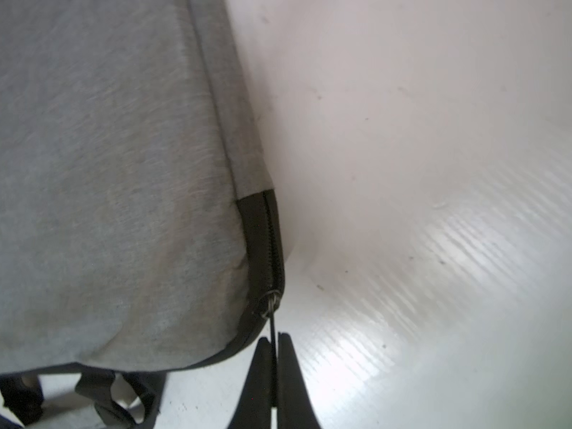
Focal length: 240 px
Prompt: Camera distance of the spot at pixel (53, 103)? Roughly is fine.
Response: 131 mm.

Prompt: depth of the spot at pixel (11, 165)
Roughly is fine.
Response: 137 mm.

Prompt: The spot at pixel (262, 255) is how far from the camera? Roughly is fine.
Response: 126 mm.

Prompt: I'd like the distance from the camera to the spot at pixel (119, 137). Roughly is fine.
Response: 121 mm.

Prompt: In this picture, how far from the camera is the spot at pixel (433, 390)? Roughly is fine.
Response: 123 mm.

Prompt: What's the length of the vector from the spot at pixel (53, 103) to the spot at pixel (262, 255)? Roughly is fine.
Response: 151 mm.

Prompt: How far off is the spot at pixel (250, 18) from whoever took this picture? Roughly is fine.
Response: 129 mm.

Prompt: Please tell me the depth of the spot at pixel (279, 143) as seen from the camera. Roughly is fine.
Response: 132 mm.

